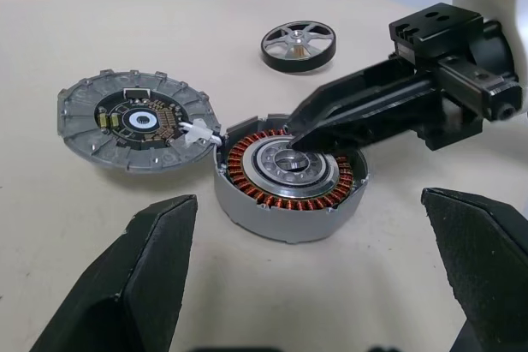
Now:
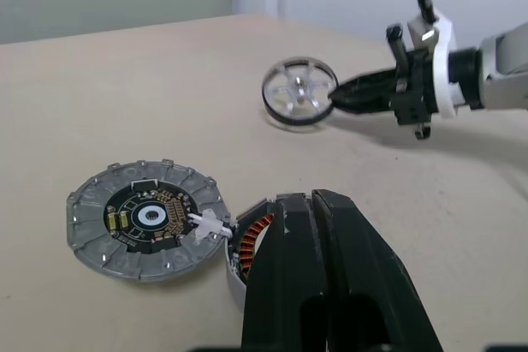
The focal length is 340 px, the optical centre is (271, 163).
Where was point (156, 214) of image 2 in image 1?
[147, 119]
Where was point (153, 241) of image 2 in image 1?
[143, 141]
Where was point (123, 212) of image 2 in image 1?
[114, 114]
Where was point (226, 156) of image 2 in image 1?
[218, 89]
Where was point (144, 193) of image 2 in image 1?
[136, 100]
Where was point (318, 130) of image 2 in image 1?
[311, 75]
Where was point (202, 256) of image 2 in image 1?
[190, 156]
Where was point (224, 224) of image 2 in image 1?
[214, 133]
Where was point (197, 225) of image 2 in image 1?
[187, 131]
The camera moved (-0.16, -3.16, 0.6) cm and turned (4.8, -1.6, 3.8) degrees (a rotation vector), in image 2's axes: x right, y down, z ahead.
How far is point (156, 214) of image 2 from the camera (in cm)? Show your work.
Match in image 1: (147, 119)
Lens distortion: small
With the camera's turn undone = (147, 119) rotated by (-4.8, 1.6, -3.8) degrees = (157, 156)
Parallax in y = 156 - 214 = -58 px
Pixels from centre = 156 - 163 = -7 px
Depth = (focal length · move down - pixels from centre · move ahead) / parallax = (340 · (-3.16) - (-7) · 0.6) / (-58) = (-1074.4 - (-4.2)) / (-58) = -1070.2 / (-58) = 18.5 cm
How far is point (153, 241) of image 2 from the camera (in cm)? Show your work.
Match in image 1: (143, 141)
Lens distortion: small
With the camera's turn undone = (143, 141) rotated by (-4.8, 1.6, -3.8) degrees = (154, 178)
Parallax in y = 178 - 241 = -63 px
Pixels from centre = 178 - 163 = 15 px
Depth = (focal length · move down - pixels from centre · move ahead) / parallax = (340 · (-3.16) - 15 · 0.6) / (-63) = (-1074.4 - 9) / (-63) = -1083.4 / (-63) = 17.2 cm
